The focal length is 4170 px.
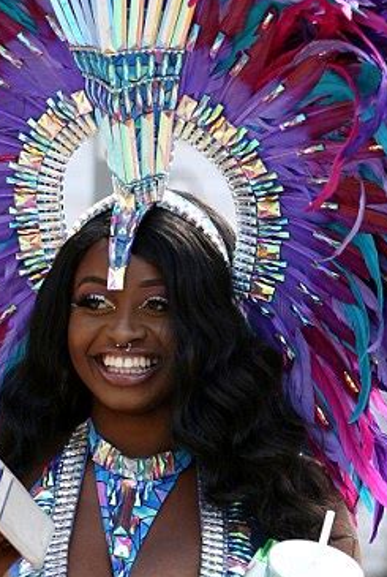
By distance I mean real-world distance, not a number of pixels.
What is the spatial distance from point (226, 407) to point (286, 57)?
0.53 meters

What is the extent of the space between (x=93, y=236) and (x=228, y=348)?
0.95 ft

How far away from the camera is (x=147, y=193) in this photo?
6.27m

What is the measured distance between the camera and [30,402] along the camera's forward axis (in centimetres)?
640

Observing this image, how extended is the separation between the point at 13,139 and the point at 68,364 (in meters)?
0.45

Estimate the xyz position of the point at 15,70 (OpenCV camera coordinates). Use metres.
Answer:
(-0.28, -0.34, 6.54)

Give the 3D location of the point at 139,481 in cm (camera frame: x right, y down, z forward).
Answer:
(-8, 29, 620)

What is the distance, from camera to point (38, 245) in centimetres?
664

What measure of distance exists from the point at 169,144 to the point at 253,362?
0.37 meters

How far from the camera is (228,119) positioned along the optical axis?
21.0ft

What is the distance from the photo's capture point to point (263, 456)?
6.16 meters

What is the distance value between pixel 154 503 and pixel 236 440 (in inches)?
6.1

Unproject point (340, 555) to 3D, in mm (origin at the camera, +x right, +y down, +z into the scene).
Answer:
(193, 351, 5481)

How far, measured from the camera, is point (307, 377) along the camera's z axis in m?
6.50

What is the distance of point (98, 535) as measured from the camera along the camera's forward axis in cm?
614

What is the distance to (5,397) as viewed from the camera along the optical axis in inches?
255

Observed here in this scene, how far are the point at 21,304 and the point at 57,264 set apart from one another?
0.45 meters

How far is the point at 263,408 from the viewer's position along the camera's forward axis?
20.5 feet
